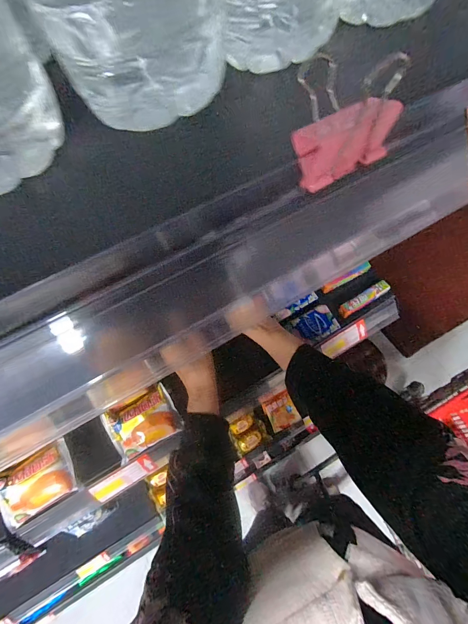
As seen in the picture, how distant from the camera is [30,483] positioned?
0.382 m

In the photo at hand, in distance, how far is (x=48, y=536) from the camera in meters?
0.429

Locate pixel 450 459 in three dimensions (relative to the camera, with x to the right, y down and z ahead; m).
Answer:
(0.206, 0.140, 0.279)

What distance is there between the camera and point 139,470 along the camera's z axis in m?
0.445

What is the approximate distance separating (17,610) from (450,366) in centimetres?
186.3

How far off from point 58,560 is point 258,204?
1.497 m

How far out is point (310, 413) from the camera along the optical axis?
0.387 meters

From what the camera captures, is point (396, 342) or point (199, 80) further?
point (396, 342)

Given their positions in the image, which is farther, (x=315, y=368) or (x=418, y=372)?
(x=418, y=372)

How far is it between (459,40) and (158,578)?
0.499m

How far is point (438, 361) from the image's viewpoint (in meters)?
1.320

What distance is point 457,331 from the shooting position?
4.062 ft

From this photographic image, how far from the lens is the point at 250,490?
114.1cm

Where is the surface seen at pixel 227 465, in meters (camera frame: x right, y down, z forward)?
(-0.008, 0.206, 0.394)

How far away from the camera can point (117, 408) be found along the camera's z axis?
0.417m

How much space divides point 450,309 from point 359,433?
1.141m

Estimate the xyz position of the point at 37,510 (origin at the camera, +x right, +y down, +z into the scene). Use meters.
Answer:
(-0.260, 0.263, 0.388)

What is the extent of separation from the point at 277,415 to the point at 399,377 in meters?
0.781

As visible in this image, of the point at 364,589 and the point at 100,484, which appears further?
the point at 100,484

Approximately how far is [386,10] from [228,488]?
45.1 centimetres

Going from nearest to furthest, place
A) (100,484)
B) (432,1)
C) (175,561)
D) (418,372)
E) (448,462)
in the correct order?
(432,1) → (448,462) → (175,561) → (100,484) → (418,372)

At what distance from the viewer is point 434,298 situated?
1.235 m

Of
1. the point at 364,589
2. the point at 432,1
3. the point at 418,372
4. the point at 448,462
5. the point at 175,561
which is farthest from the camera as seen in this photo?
the point at 418,372
